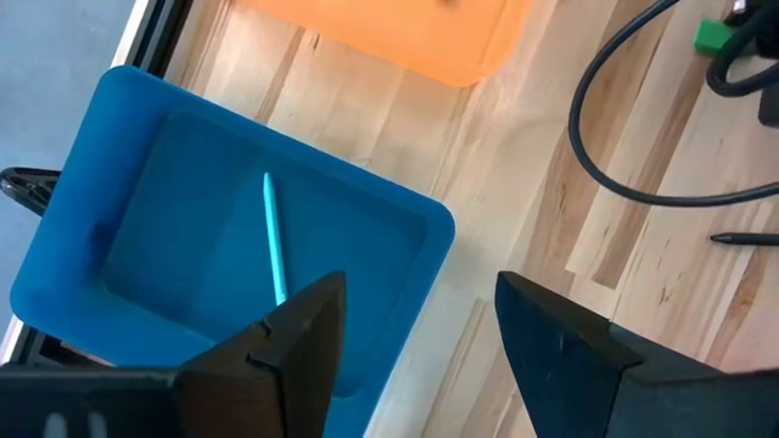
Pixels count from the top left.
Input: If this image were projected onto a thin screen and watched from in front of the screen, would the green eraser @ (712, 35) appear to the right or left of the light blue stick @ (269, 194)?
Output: Right
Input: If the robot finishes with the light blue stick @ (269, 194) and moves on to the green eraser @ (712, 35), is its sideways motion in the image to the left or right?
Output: Right
